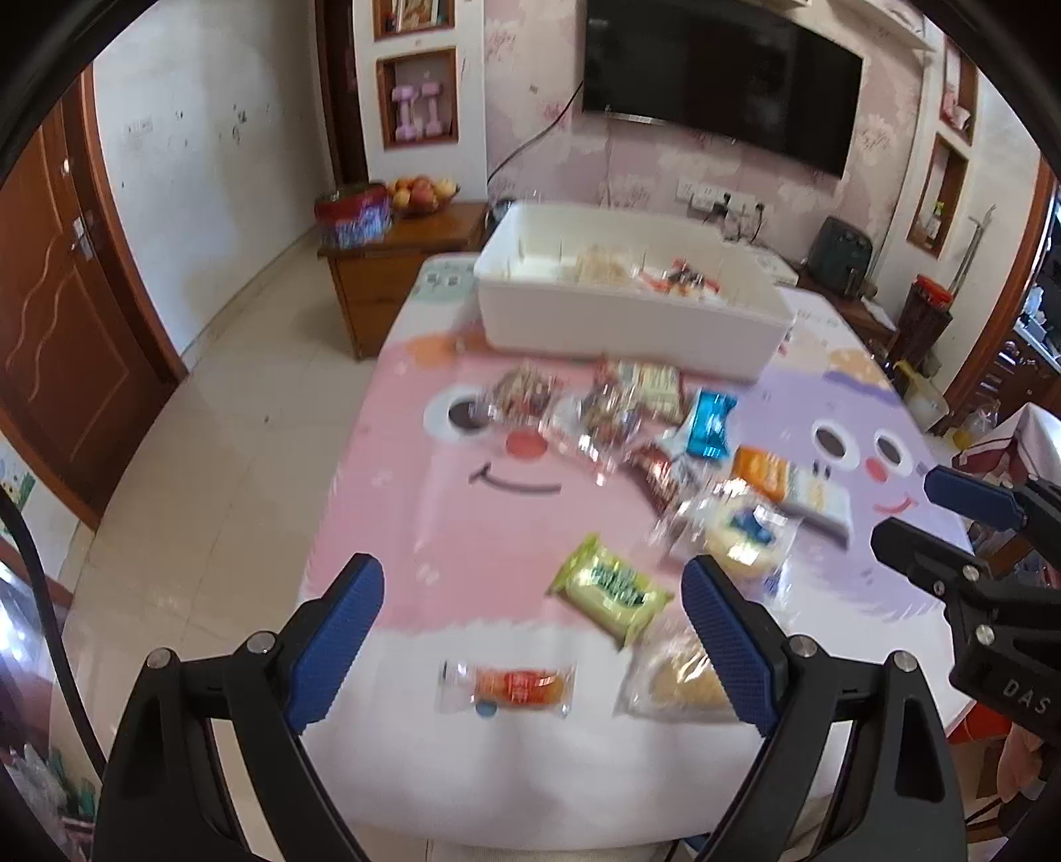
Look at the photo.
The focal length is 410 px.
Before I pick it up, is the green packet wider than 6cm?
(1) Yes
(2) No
(2) No

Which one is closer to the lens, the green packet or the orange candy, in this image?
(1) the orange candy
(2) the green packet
(1) the orange candy

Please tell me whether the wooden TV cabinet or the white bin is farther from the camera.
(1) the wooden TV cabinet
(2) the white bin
(1) the wooden TV cabinet

